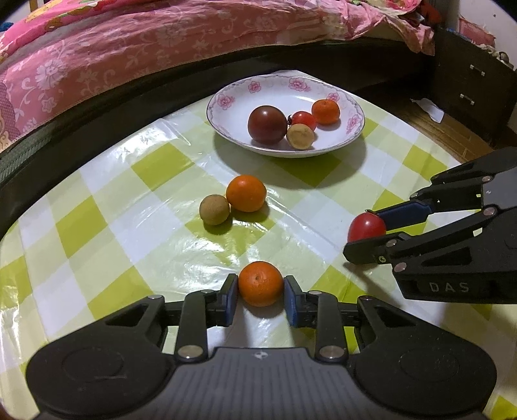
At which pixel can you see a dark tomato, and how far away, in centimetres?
(267, 124), 22.3 centimeters
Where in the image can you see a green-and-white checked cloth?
(129, 226)
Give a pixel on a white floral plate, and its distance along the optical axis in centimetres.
(323, 94), 29.1 centimeters
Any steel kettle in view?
no
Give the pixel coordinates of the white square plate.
I don't see the white square plate anywhere in the frame.
